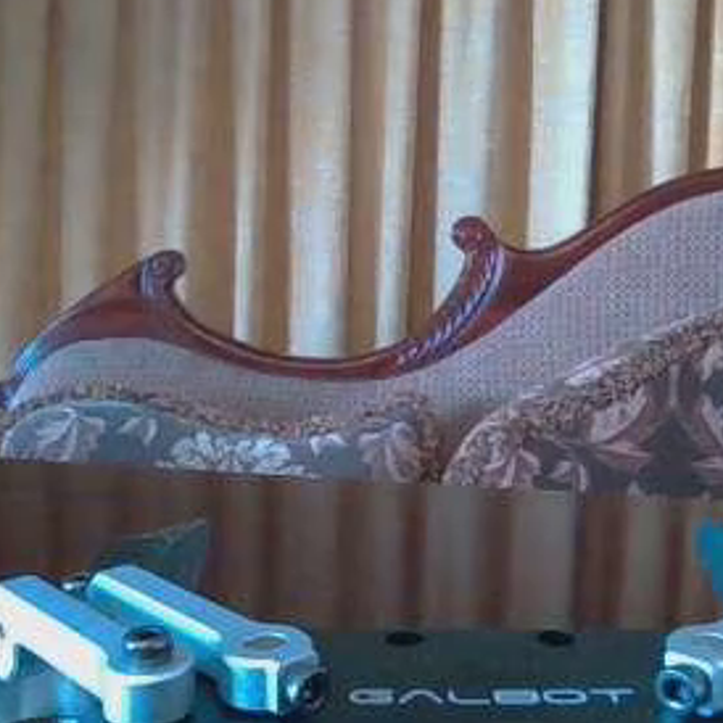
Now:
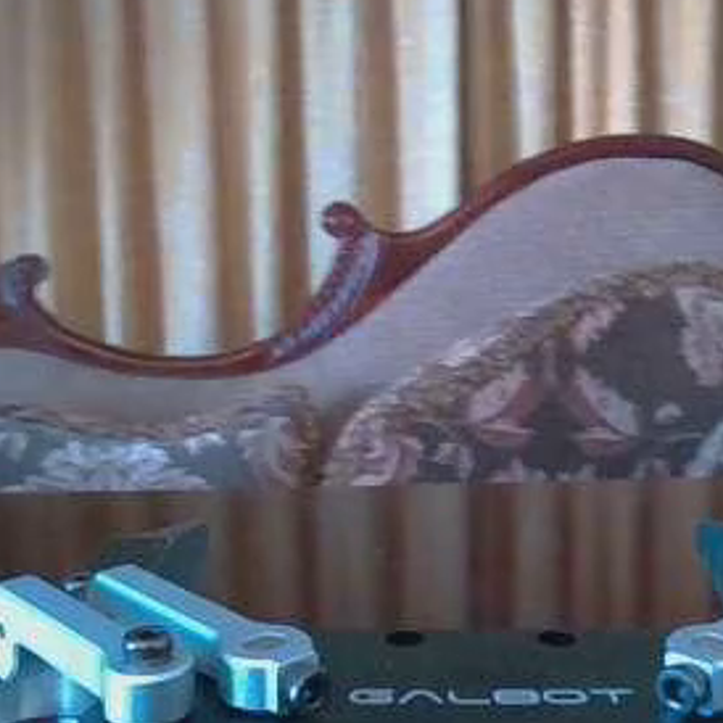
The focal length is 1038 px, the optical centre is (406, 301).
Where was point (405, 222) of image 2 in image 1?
[533, 241]
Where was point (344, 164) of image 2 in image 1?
[476, 181]
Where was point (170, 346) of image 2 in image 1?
[296, 348]
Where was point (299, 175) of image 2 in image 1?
[431, 189]
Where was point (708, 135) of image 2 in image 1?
out of view
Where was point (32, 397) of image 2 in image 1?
[165, 386]
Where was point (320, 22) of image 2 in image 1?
[460, 40]
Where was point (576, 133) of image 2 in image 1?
[711, 161]
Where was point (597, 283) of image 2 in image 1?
out of view
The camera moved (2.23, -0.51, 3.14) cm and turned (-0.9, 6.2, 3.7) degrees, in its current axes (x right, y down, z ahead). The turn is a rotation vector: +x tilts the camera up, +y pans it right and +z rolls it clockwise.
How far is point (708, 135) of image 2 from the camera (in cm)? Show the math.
Match in image 1: out of view, so can't triangulate
Depth ≈ 236.1 cm
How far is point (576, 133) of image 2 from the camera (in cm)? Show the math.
Match in image 1: (711, 161)
Lens distortion: small
Without the rotation = (711, 161) rotated by (0.9, -6.2, -3.7) degrees = (583, 133)
Parallax in x = 583 - 576 = 7 px, too small to triangulate
Depth ≈ 236.5 cm
